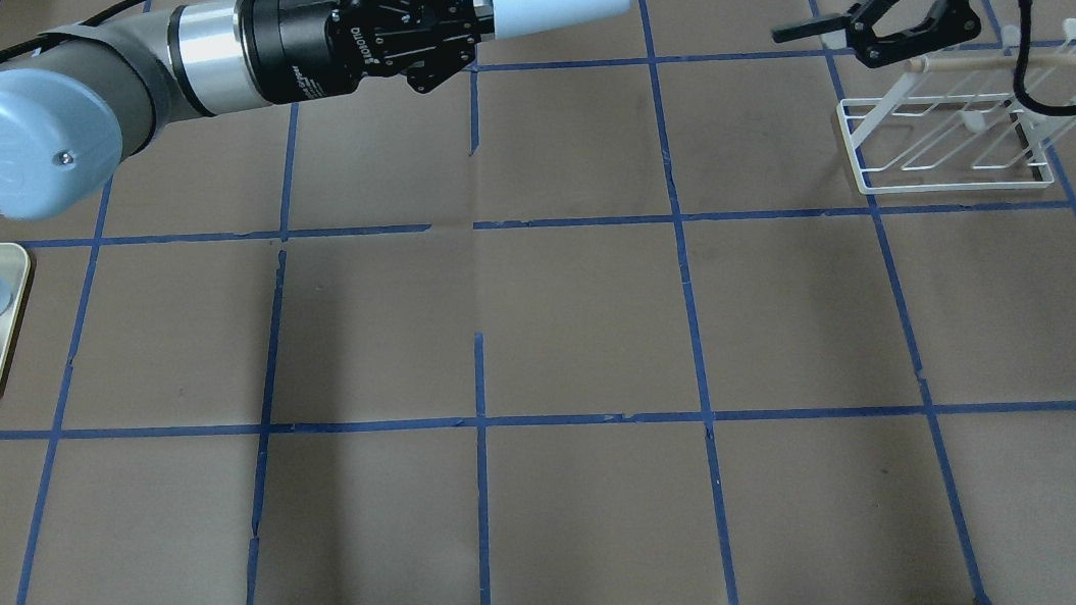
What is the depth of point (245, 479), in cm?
77.5
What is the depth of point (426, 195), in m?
0.907
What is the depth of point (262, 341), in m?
0.837
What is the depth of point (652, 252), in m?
0.860
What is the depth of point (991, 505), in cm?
72.4
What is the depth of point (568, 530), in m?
0.735
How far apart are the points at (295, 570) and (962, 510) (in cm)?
68.3
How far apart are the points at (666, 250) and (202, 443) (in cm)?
58.0
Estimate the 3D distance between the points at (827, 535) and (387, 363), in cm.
49.2
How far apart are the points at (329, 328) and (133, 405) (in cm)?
23.6
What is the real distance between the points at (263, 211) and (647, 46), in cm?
56.4
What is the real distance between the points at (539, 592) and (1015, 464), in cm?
51.4
